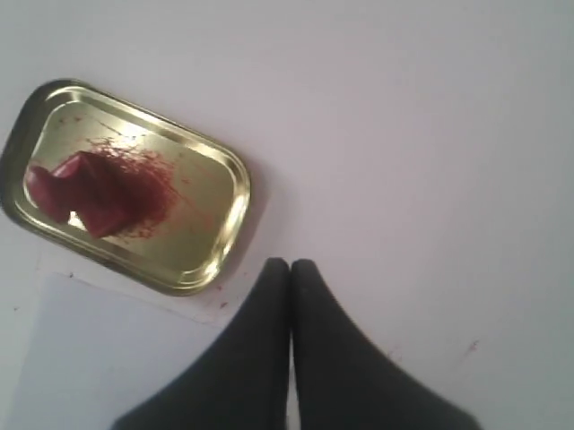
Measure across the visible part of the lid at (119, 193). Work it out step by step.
Actual span ~ 8.4 cm
Edge pixels: (90, 258), (155, 115)
Apparent span = sqrt((155 - 90)**2 + (258 - 115)**2) = 157 px
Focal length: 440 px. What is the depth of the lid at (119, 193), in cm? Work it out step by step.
Distance from the camera = focal length * actual span / apparent span = 440 * 8.4 / 157 = 23.5 cm
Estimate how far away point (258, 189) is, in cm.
23.1
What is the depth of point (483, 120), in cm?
22.3
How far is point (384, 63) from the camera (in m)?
0.230
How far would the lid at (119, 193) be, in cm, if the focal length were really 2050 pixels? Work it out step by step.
Distance from the camera = focal length * actual span / apparent span = 2050 * 8.4 / 157 = 109.7 cm
